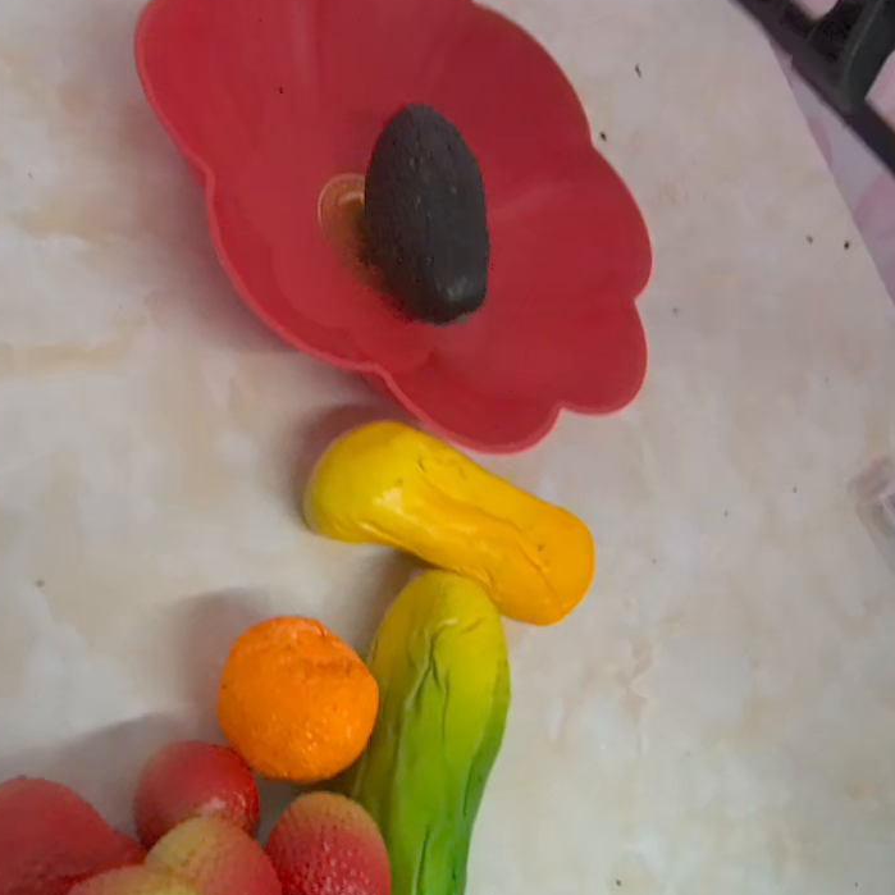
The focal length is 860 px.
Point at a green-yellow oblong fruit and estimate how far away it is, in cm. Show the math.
Position in the image: (419, 776)
Edges: (365, 750), (488, 775)
Size in pixels = √((488 − 365)² + (775 − 750)²) = 126 px
Physical size ≈ 4.0 cm
Distance = focal length × physical size ÷ size in pixels = 860 × 4.0 ÷ 126 = 27.3 cm
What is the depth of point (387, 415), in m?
0.369
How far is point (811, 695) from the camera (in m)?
0.448
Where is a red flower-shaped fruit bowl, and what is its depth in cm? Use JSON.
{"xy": [316, 24], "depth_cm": 39.8}
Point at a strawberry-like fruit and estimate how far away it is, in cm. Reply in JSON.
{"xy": [35, 840], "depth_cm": 18.8}
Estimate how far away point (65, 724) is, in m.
0.261
